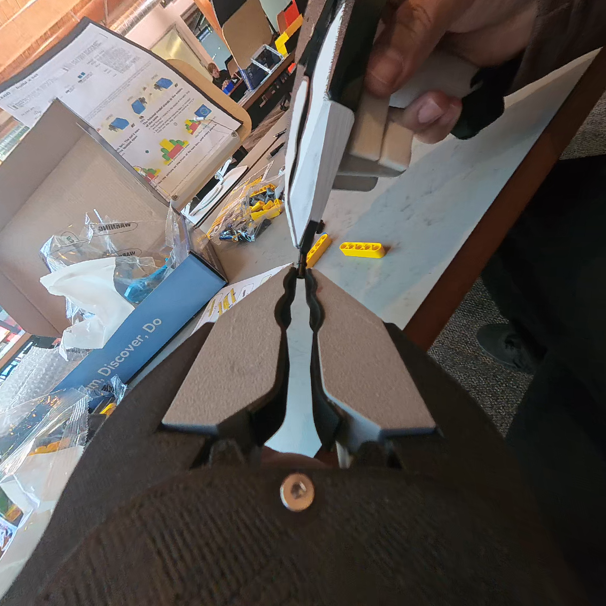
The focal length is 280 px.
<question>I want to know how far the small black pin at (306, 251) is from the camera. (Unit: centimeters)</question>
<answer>Maybe 14.7 centimeters.</answer>
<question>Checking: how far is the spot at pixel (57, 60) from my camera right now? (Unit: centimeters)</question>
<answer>Somewhere near 59.6 centimeters.</answer>
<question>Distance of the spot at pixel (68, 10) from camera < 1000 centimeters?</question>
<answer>Yes.</answer>
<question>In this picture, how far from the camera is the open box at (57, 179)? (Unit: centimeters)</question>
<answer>Its depth is about 49.0 centimeters.</answer>
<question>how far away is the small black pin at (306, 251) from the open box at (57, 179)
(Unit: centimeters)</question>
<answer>They're about 59.0 centimeters apart.</answer>
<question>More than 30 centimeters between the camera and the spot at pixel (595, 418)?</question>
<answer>No.</answer>
